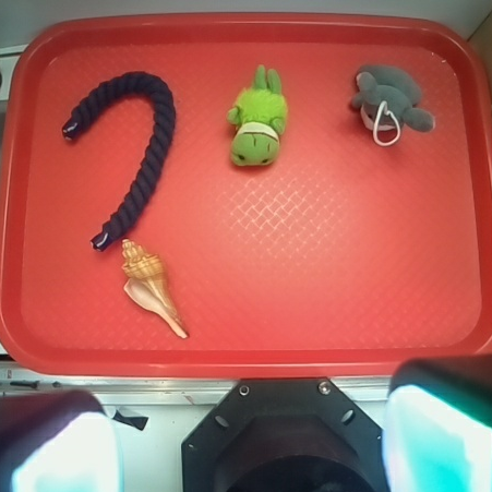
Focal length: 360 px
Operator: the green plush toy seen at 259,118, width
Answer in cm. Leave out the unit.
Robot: 4.6
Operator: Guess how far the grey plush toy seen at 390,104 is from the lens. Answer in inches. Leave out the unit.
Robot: 9.9
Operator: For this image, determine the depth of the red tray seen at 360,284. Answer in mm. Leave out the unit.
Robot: 285
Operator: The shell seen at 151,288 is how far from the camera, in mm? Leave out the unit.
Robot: 260
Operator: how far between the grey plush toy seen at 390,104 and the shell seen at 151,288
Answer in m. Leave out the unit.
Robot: 0.216
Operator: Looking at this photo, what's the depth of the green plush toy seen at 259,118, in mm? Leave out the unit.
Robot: 264
